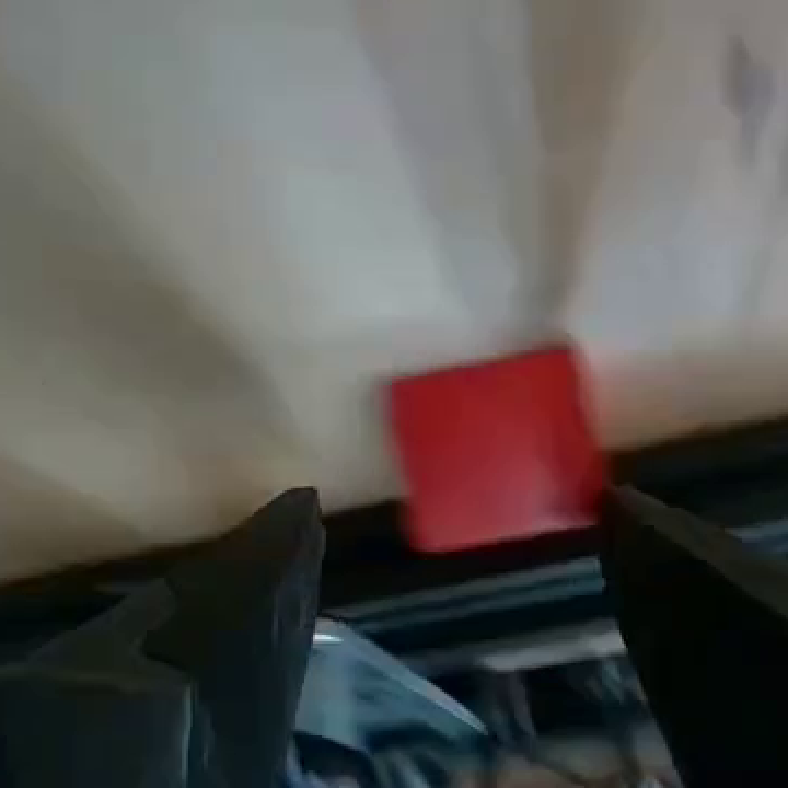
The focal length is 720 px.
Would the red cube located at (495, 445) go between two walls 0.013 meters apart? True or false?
false
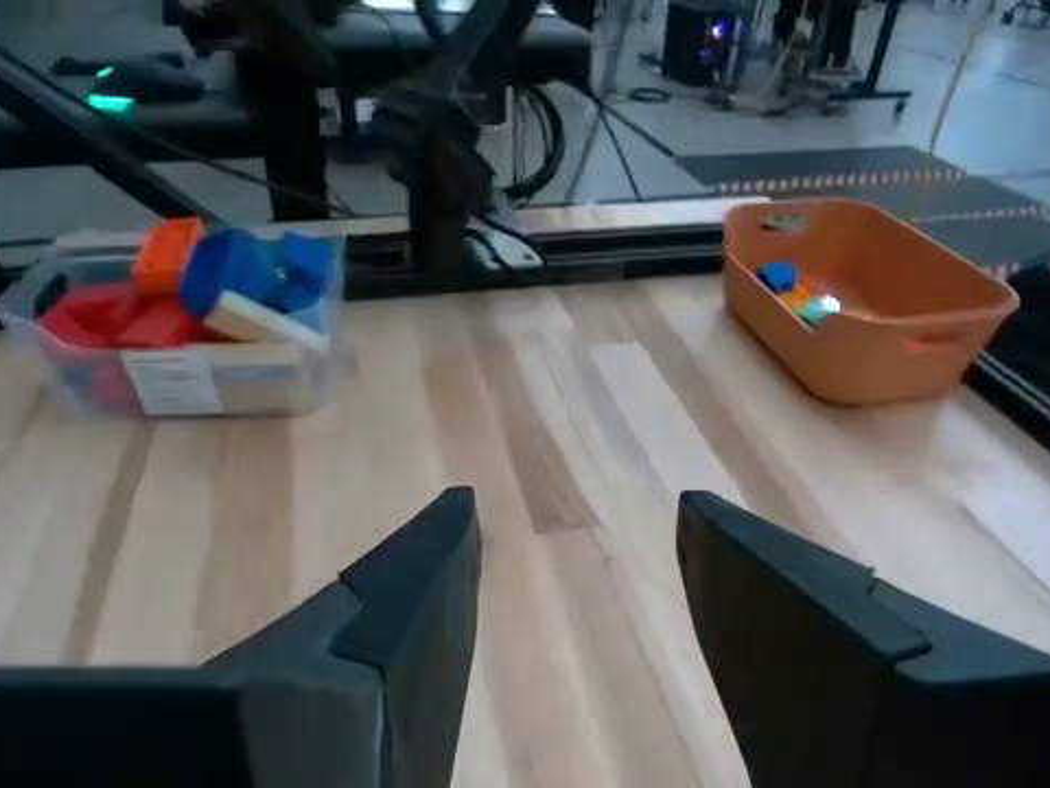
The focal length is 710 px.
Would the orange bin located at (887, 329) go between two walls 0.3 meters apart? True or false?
true
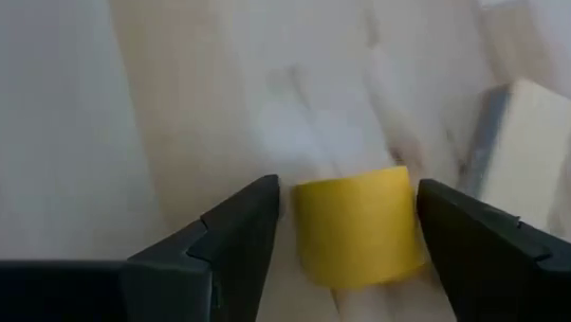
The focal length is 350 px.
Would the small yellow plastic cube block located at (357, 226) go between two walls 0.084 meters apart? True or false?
true
